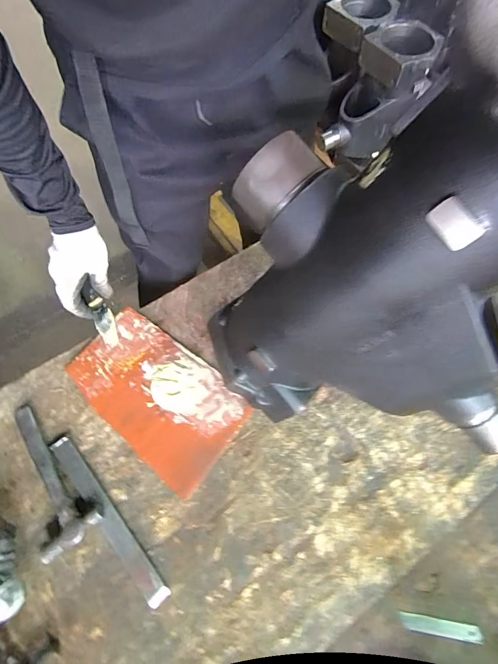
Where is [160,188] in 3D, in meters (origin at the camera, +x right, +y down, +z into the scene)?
(-0.137, -0.223, 0.539)

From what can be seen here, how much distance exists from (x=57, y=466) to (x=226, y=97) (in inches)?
23.13

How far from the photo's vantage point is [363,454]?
0.538 m

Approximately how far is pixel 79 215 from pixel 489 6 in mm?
462

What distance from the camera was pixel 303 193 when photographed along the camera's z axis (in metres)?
0.345

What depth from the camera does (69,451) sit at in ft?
1.780

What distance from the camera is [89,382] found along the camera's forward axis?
58.7cm

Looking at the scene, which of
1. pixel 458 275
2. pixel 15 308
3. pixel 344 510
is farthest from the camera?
pixel 15 308

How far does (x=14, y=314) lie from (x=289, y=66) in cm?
120.5

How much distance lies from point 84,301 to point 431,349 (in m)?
0.492

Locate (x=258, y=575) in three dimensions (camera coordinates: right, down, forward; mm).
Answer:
(13, 337, 481)

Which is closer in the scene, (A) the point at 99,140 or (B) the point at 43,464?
(A) the point at 99,140

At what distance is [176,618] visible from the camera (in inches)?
18.39

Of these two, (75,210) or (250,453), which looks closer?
(75,210)

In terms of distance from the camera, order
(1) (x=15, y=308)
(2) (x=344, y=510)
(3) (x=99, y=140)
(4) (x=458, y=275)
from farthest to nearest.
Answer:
(1) (x=15, y=308) > (2) (x=344, y=510) > (3) (x=99, y=140) > (4) (x=458, y=275)

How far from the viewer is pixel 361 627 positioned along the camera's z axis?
452 millimetres

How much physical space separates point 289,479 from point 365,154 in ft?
3.564

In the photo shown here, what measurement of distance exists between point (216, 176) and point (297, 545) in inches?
22.36

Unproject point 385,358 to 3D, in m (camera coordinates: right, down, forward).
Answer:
(0.146, 0.029, 0.373)

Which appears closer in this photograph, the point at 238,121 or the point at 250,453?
the point at 238,121

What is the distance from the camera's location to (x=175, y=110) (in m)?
0.452

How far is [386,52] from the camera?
0.949 metres

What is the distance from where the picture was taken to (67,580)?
0.492 m
